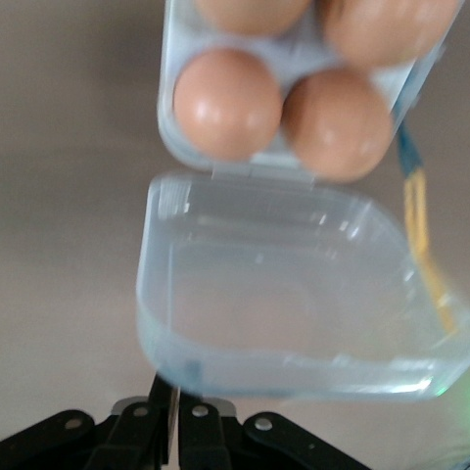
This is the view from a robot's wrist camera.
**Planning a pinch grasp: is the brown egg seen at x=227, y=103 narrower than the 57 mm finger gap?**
Yes.

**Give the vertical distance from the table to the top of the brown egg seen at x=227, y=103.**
52 mm.

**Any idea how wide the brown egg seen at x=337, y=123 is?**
39 mm.

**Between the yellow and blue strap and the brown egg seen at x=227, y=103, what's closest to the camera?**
The brown egg.

